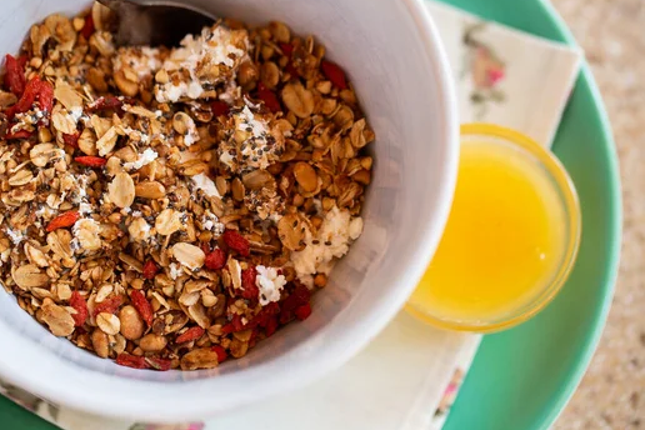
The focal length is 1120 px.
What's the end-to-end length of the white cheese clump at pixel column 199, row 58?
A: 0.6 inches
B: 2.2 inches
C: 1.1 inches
C
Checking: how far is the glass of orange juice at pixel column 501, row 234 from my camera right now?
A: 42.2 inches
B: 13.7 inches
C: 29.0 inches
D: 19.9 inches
B
